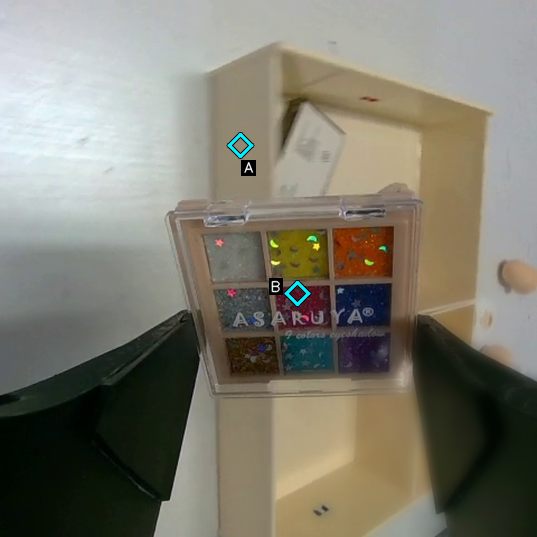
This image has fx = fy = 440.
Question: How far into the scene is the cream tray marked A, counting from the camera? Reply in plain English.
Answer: The camera is 25.9 centimetres from the cream tray marked A.

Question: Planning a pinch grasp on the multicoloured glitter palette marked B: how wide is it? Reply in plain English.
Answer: 7.0 centimetres, roughly.

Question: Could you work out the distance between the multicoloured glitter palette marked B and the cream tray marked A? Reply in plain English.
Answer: Somewhere around 15.4 centimetres.

